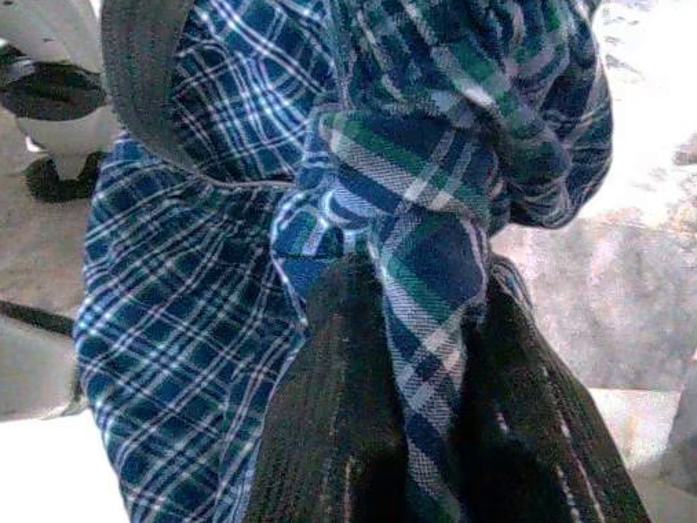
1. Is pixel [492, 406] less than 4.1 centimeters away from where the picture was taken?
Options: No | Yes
No
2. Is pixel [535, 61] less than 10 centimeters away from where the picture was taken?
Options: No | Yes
Yes
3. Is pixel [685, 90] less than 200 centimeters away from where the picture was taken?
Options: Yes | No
Yes
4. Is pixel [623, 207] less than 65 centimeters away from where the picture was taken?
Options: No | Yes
No
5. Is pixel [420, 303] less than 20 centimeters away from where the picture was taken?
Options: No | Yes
Yes
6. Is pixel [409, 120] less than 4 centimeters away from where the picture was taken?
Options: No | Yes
No
